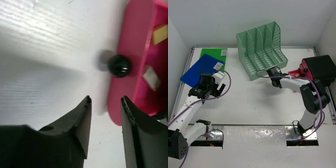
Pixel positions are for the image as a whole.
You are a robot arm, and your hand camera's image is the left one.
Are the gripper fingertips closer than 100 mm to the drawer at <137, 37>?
Yes.
